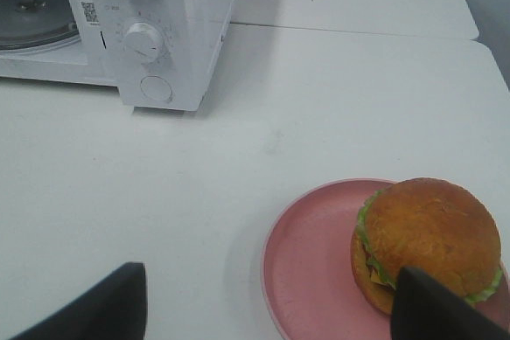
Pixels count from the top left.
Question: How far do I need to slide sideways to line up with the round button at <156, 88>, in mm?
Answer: 126 millimeters to the left, roughly.

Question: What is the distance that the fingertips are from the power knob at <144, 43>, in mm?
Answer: 383 millimeters from the fingertips.

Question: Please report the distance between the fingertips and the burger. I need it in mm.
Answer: Around 221 millimeters to the burger.

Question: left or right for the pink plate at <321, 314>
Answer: The answer is right.

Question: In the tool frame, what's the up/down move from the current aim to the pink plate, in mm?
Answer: Nudge it 166 millimeters down.

